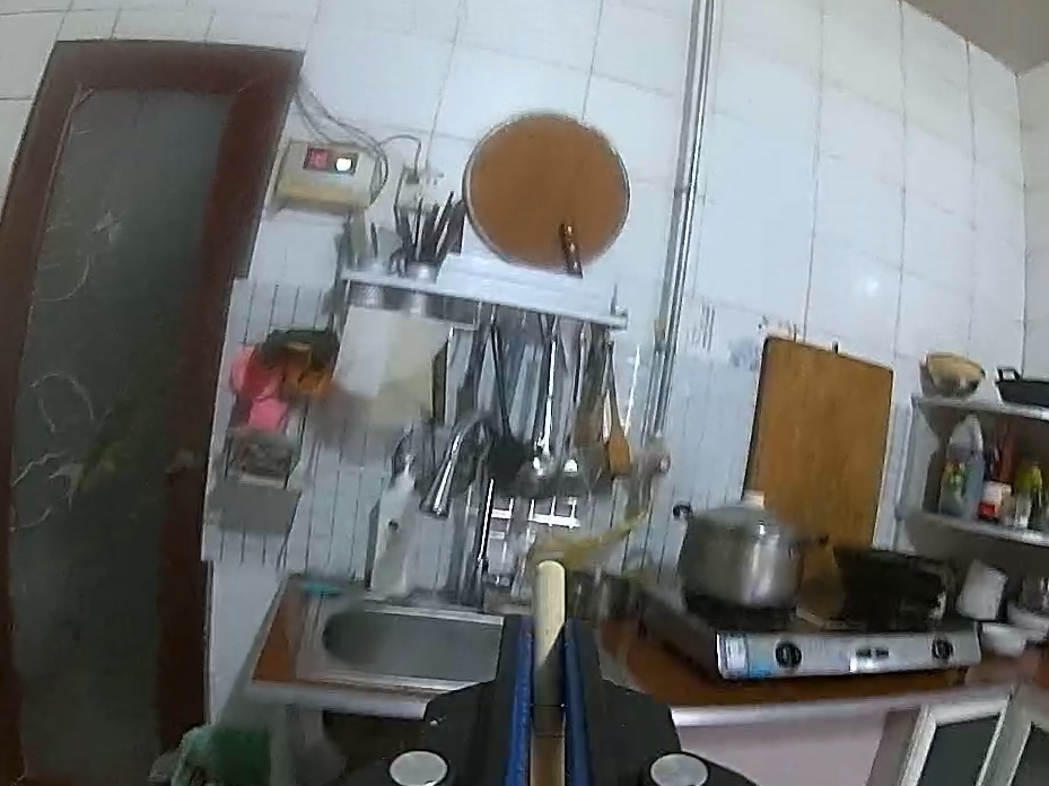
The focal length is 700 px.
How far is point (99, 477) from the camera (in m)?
1.29
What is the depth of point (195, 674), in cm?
136.4
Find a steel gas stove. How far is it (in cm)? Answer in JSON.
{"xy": [736, 645], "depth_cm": 110.4}
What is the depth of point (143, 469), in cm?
131.2
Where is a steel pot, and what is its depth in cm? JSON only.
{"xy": [743, 558], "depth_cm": 120.9}
